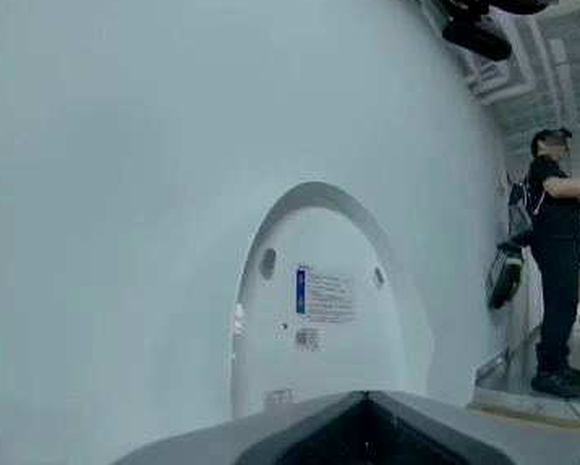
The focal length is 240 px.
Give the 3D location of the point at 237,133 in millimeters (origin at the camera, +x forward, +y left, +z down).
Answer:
(478, 106, -190)

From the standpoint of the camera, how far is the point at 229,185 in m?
0.452

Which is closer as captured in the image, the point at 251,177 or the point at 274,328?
the point at 274,328

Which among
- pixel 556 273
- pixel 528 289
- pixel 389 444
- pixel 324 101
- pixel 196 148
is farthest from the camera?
pixel 528 289

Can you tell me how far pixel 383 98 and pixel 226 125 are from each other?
23.47 inches

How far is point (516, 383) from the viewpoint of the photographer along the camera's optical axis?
82.0cm

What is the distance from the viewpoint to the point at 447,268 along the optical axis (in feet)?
2.760

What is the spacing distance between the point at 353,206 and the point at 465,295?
839mm

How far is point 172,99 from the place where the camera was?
426 mm

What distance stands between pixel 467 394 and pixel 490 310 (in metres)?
0.557

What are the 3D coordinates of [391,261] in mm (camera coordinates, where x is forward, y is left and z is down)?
(524, -230, 65)

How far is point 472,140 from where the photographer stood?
130.1 cm

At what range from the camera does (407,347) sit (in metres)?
0.458

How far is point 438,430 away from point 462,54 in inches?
88.22

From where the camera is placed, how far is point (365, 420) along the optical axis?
0.083 m

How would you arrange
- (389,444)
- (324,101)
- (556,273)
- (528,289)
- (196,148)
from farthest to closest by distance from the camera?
(528,289) > (556,273) > (324,101) > (196,148) > (389,444)

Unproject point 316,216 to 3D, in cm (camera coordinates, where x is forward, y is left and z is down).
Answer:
(49.9, -5.3, -3.3)

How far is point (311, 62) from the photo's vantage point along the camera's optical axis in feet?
2.040

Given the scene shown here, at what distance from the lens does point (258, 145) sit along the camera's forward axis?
497 millimetres

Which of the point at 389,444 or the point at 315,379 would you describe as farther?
the point at 315,379

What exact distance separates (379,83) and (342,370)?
911 mm

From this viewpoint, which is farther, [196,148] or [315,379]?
[196,148]

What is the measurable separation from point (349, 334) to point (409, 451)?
1.304 feet
